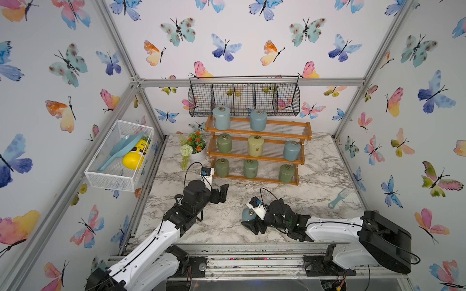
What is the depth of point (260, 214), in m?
0.717
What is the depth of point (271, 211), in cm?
64.3
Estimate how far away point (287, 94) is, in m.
0.988
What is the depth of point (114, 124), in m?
0.730
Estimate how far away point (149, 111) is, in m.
1.079
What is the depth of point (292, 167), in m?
0.970
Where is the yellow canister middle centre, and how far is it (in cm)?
(255, 142), 88.1 cm
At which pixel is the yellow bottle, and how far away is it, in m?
(133, 159), 0.708 m
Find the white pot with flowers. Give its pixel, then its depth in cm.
(194, 151), 101.1 cm
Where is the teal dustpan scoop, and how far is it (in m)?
(125, 145), 0.691 m
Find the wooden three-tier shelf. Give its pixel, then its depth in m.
(273, 154), 0.969 m
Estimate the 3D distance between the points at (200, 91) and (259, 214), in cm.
68.6
